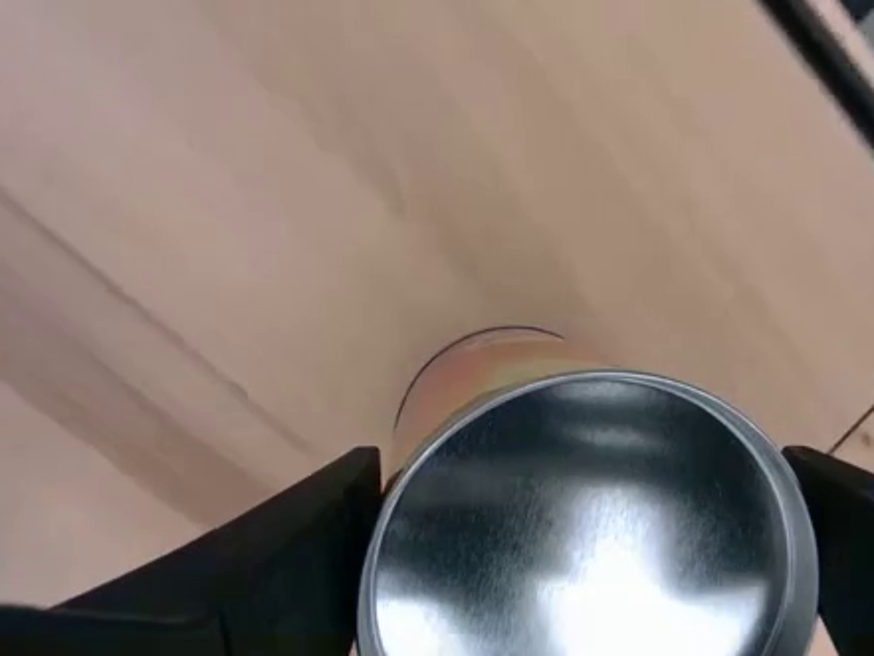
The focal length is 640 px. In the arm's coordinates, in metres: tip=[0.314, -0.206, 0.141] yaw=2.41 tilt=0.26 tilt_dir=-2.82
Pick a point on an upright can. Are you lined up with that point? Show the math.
Upright can: at (581, 546)
Spot straight below the gripper: (591, 469)
Offset right in the image ≈ -0.006 m
Offset up in the image ≈ -0.005 m
Image right, in the arm's axes = (cos(yaw), sin(yaw)) = (cos(2.41), sin(2.41)) = (-0.744, 0.668)
Image up, in the arm's axes = (-sin(yaw), cos(yaw)) = (-0.668, -0.744)
Move = offset right * image right + offset up * image up = -0.006 * (-0.744, 0.668) + (-0.005) * (-0.668, -0.744) = (0.008, 0.000) m
Target = tip + move = (0.314, -0.206) + (0.008, 0.000) = (0.322, -0.206) m
Distance to move = sqrt(0.008^2 + 0.000^2) = 0.008 m
Lined up (within 0.02 m)? 0.008 < 0.02, so yes
